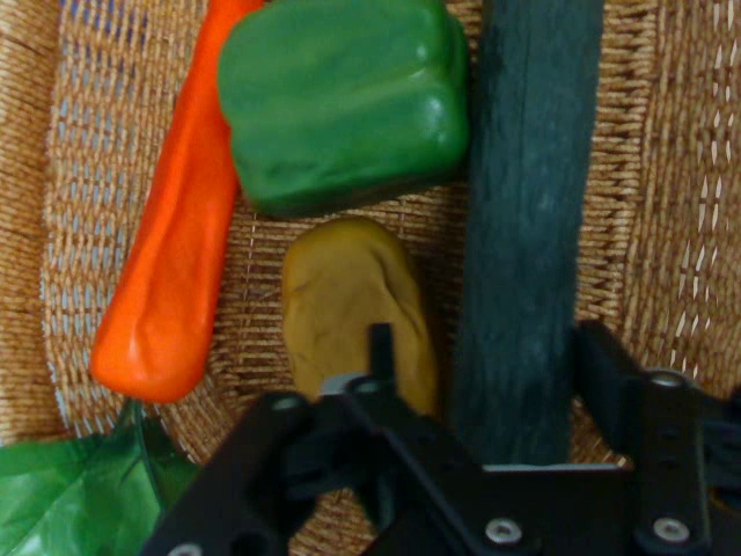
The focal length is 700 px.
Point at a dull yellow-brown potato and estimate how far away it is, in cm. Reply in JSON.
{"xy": [349, 271], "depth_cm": 21.9}
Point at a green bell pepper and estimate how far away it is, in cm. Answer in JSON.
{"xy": [343, 92], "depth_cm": 20.5}
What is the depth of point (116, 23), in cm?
27.3
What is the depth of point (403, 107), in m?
0.20
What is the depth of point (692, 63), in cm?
23.1
